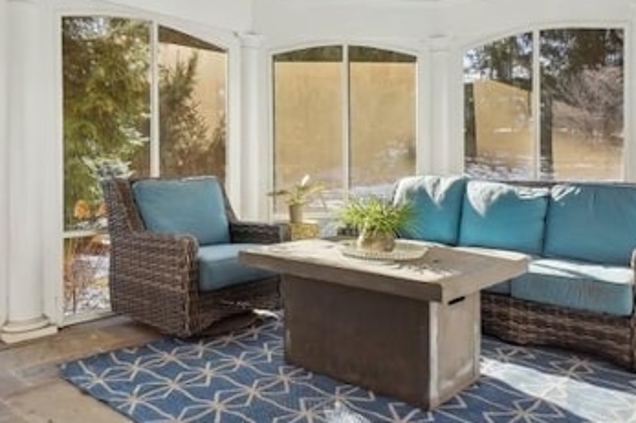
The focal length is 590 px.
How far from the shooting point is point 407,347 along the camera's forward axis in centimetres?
283

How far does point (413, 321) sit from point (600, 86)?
284 centimetres

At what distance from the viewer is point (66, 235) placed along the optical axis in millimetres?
4338

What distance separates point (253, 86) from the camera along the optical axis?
5.33 meters

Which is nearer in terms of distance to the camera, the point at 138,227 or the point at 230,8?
the point at 138,227

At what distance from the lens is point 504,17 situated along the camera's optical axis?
4875 millimetres

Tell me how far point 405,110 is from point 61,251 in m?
3.07

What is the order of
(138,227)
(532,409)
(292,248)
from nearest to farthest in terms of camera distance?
(532,409)
(292,248)
(138,227)

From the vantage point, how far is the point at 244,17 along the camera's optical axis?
5288mm

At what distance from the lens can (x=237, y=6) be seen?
5215mm

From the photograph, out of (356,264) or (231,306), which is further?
(231,306)

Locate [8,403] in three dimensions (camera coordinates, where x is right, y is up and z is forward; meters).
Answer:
(-1.46, -0.90, 3.04)

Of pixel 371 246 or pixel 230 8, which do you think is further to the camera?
pixel 230 8

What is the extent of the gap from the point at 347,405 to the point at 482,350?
1.07 m

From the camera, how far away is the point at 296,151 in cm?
552

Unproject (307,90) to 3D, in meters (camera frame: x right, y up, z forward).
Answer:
(-0.09, 1.14, 5.46)

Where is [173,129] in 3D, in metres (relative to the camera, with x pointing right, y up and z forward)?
(-1.17, 0.69, 4.92)

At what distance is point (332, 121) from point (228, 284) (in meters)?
2.15

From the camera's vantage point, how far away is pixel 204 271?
379 cm

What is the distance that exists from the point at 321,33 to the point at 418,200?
189cm

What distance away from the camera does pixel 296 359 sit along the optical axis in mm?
3329

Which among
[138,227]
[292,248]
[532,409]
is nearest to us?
[532,409]

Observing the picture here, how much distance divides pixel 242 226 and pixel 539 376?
2.36m
